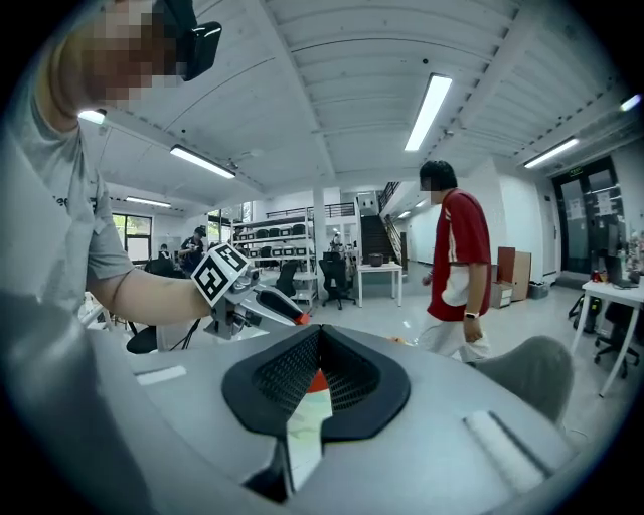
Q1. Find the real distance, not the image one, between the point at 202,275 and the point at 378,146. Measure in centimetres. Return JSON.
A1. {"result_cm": 303}

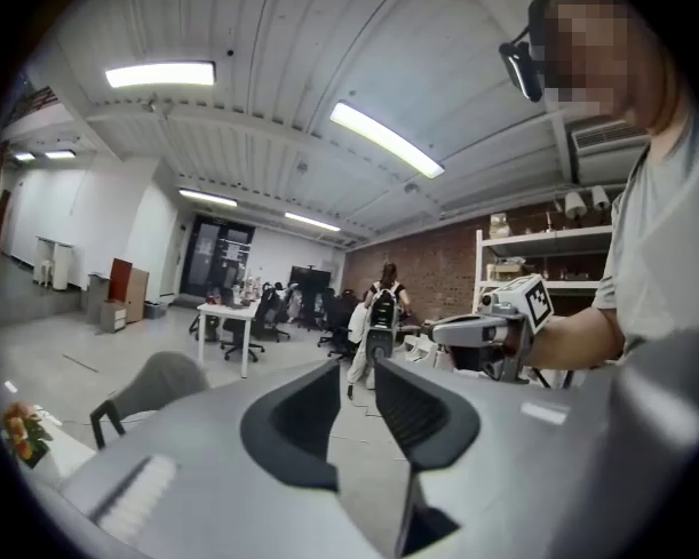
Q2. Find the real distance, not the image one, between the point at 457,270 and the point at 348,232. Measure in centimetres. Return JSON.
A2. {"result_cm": 308}

